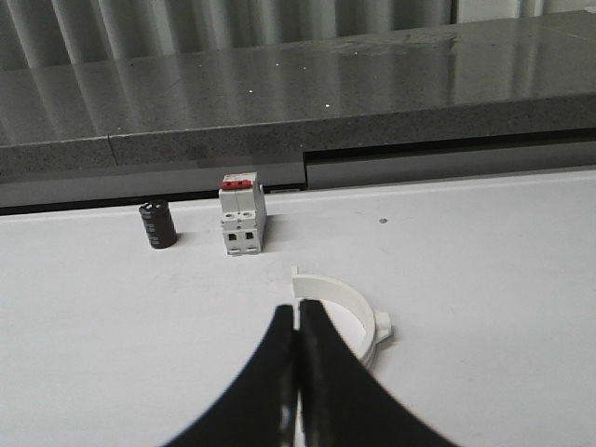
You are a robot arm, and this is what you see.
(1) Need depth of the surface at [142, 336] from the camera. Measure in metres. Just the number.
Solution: 0.383
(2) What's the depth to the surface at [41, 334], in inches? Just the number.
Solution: 15.7
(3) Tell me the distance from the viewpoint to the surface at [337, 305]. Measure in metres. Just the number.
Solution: 0.388
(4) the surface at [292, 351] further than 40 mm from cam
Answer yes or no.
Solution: Yes.
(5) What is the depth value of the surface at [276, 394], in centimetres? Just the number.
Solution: 7.4
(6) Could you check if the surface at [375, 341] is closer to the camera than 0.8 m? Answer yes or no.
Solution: Yes.
